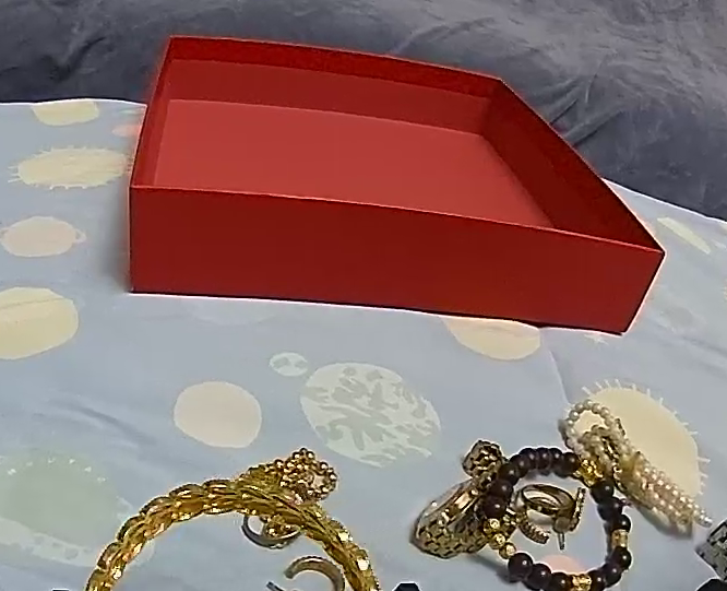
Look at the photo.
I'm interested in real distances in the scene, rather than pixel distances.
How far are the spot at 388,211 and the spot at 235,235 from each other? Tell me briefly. approx 0.061 m
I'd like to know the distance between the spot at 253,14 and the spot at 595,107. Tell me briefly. Close to 0.487 m.
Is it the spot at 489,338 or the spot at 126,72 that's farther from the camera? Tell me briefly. Probably the spot at 126,72.
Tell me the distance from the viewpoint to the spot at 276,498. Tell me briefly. The depth is 0.133 m.
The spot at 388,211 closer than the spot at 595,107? Yes
